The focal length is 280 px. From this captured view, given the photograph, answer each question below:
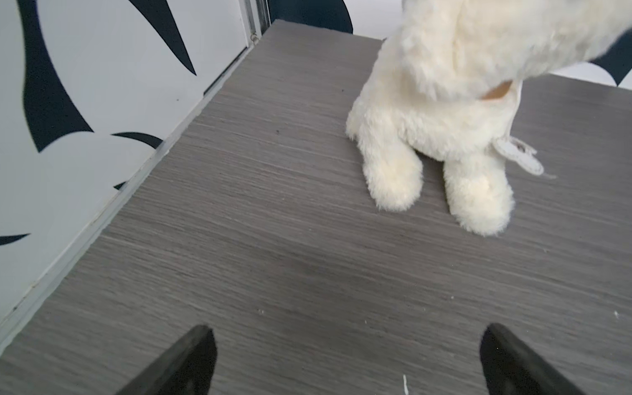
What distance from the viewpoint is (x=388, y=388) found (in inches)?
6.75

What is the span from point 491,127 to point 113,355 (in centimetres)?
27.3

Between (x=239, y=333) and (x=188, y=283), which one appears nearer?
(x=239, y=333)

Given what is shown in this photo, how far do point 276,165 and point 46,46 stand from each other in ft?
0.632

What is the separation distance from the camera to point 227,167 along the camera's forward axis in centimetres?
27.5

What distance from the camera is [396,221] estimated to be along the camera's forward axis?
233mm

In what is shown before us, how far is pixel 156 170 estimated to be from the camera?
0.905ft

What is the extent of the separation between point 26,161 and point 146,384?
0.260 m

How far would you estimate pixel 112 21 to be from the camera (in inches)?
10.68

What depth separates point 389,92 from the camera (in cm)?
19.1

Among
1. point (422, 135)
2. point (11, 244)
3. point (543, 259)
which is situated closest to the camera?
point (422, 135)

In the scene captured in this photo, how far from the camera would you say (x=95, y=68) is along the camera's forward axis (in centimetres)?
26.8

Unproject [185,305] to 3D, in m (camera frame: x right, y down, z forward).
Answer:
(-0.088, 0.069, 0.206)

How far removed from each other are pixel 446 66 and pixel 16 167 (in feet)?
1.024

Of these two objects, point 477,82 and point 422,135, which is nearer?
point 477,82

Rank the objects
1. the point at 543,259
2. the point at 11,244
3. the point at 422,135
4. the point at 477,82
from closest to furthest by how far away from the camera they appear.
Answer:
the point at 477,82 < the point at 422,135 < the point at 543,259 < the point at 11,244

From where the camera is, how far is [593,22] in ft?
0.331

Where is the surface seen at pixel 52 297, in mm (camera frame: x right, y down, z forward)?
(-179, 64, 215)

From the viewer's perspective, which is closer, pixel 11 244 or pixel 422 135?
pixel 422 135

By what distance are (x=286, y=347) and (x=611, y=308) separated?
0.234 meters

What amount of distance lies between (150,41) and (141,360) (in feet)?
0.940

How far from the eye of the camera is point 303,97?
332 millimetres

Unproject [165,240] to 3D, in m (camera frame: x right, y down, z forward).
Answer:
(-0.117, 0.031, 0.235)
